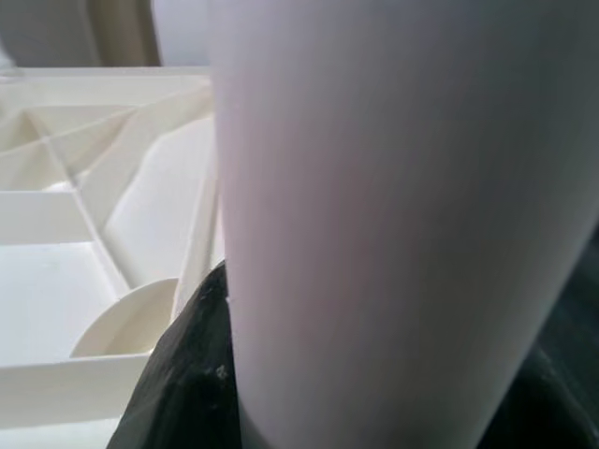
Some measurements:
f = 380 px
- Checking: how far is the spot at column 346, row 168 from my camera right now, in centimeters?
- approx. 4.6 centimeters
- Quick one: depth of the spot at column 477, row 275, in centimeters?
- approx. 5.1 centimeters
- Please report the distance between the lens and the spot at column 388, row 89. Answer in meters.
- approx. 0.042 meters
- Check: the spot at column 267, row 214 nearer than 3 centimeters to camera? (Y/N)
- N
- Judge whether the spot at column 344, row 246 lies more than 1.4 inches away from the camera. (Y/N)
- Y
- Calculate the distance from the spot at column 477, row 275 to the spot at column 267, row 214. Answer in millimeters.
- approx. 30 millimeters
